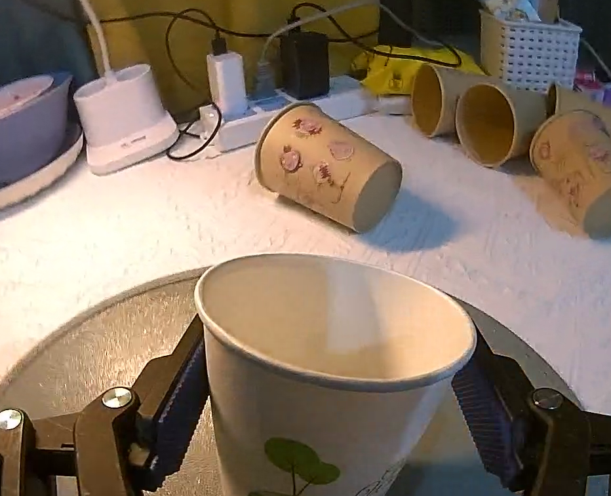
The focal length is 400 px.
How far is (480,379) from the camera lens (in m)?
0.087

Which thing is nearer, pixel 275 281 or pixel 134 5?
pixel 275 281

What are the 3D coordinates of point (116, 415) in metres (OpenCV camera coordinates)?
(-0.040, 0.036, 0.073)

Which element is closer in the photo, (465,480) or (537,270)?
(465,480)

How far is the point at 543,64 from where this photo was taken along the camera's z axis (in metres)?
0.336

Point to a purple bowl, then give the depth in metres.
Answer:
(10, 137), 0.297 metres

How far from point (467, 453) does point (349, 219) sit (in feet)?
0.505

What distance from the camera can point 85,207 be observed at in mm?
318

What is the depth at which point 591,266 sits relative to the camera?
0.217m

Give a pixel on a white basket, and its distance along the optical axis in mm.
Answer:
(531, 55), 333 mm

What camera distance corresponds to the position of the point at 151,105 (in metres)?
0.392

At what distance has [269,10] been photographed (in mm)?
365

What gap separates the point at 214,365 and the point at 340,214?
6.95 inches

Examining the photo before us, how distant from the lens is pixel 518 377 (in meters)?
0.083

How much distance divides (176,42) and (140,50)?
42 mm

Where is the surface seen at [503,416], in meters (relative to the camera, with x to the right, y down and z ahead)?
(0.041, 0.037, 0.073)

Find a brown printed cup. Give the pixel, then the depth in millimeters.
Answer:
(331, 176), 243 millimeters

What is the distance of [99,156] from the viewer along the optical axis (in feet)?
1.203

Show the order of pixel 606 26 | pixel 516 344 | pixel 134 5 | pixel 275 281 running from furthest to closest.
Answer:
pixel 606 26 → pixel 134 5 → pixel 516 344 → pixel 275 281

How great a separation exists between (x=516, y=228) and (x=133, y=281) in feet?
0.861
